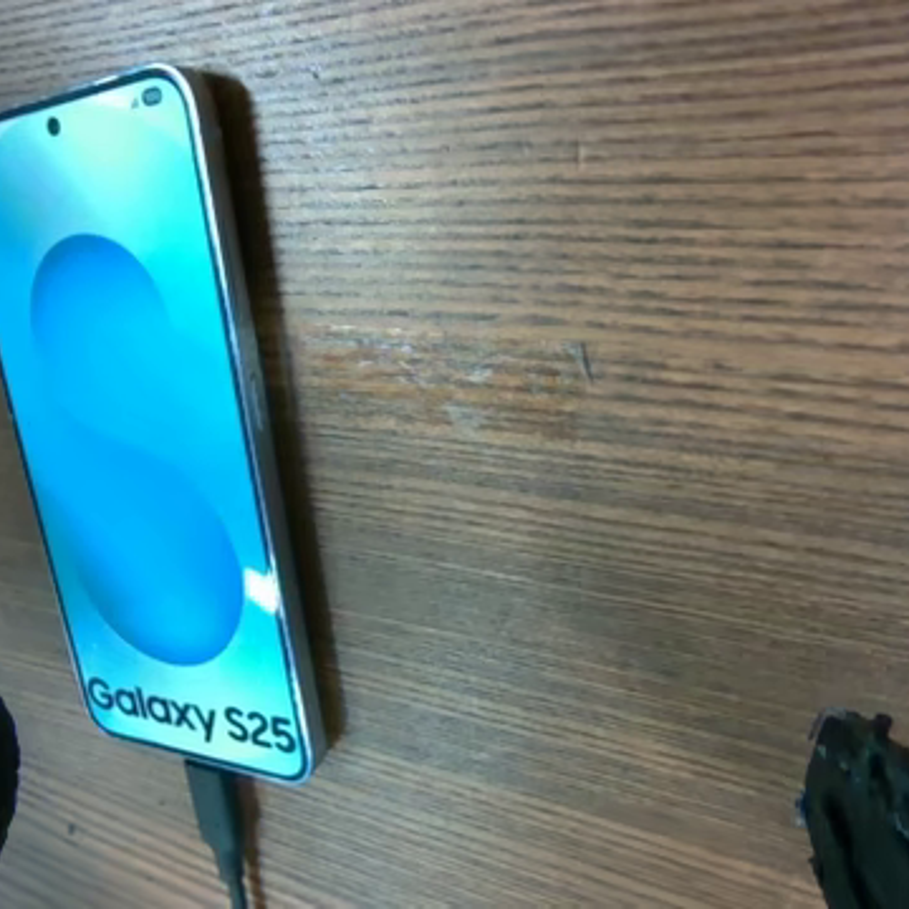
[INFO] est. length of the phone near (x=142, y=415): 14.4 cm
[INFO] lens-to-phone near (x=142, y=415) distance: 16.4 cm
